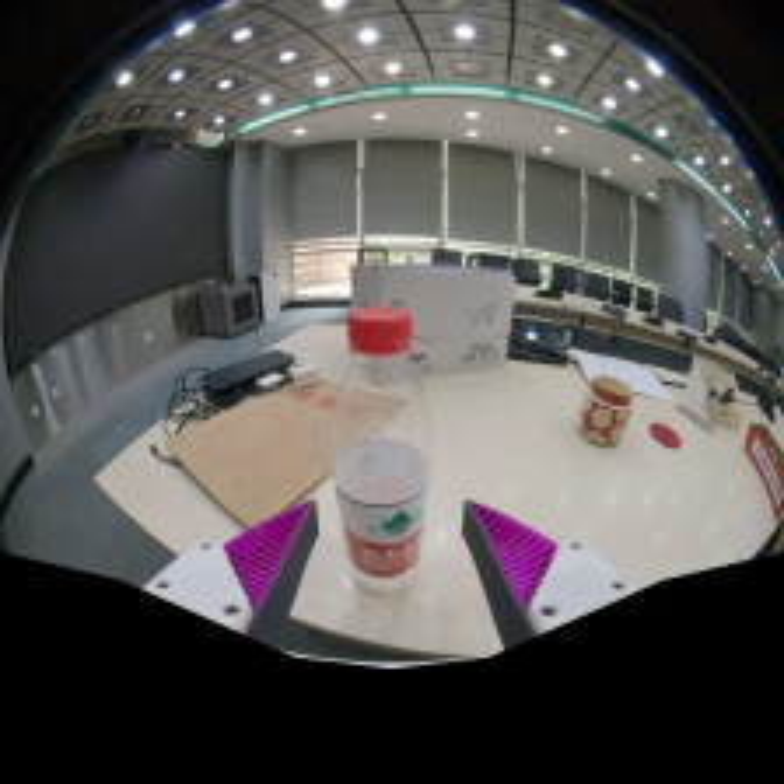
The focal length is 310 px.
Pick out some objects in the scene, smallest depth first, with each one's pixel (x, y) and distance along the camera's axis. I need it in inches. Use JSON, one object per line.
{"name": "red round lid", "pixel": [372, 330], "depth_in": 5.6}
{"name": "clear plastic water bottle", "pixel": [379, 411], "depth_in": 6.1}
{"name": "red patterned cup", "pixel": [607, 404], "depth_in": 15.0}
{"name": "black electronic device", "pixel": [229, 383], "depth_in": 20.8}
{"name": "white power adapter", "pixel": [267, 383], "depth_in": 21.9}
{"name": "white power adapter", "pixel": [299, 376], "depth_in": 22.2}
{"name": "white cardboard box", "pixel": [460, 316], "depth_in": 23.0}
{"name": "white paper sheet", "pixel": [635, 376], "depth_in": 25.6}
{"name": "black office chair", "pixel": [596, 285], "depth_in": 167.1}
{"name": "black office chair", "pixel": [621, 292], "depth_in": 168.8}
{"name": "black office chair", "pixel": [565, 278], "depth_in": 168.9}
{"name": "black office chair", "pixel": [442, 257], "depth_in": 174.1}
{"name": "black office chair", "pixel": [523, 271], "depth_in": 181.3}

